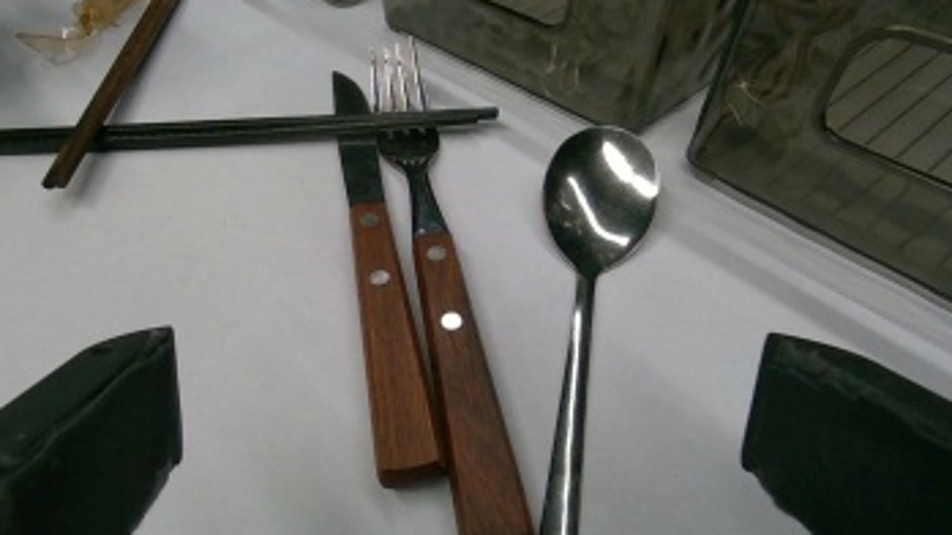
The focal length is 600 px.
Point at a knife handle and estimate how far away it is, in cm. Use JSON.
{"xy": [407, 432], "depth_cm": 14.1}
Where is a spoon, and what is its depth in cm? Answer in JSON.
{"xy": [598, 186], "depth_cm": 18.5}
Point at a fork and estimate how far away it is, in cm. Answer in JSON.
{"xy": [495, 525], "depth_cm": 12.6}
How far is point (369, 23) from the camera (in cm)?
30.2
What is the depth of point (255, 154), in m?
0.236
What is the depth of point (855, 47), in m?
0.150
